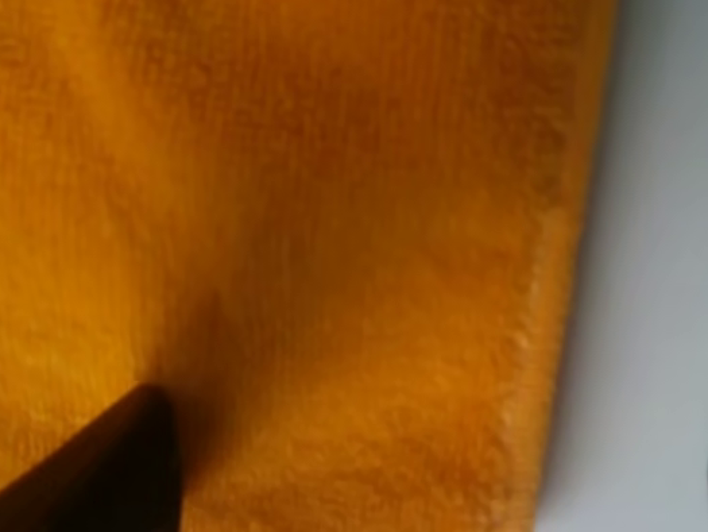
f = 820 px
Which one, up or down in the camera frame, makes the tool point straight at the towel at (287, 119)?
It has to go up to point at the towel at (287, 119).
For alignment with the towel at (287, 119), is a left correction of the hand required? Return a boolean.
true
Quick one: depth of the towel at (287, 119)? Give it in metres.
0.10 m, roughly.
